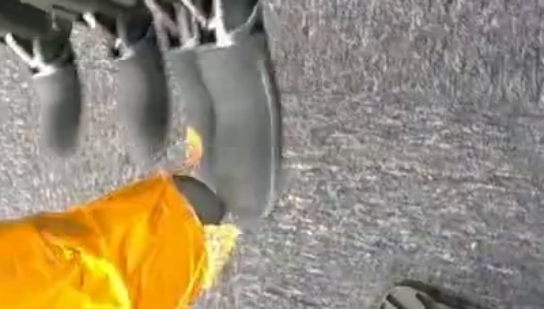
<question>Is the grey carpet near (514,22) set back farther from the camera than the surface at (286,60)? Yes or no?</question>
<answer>no</answer>
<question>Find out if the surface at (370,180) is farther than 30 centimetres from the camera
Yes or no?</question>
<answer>yes</answer>
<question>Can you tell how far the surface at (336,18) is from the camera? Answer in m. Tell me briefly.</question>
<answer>The depth of the surface at (336,18) is 0.657 metres.</answer>
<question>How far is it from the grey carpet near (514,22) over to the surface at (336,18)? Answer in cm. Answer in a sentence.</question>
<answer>The real-world distance between the grey carpet near (514,22) and the surface at (336,18) is approximately 18.5 centimetres.</answer>
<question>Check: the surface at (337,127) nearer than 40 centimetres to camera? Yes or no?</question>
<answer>no</answer>
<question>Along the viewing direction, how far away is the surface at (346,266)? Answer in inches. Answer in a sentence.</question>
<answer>The surface at (346,266) lies at roughly 27.8 inches from the camera.</answer>
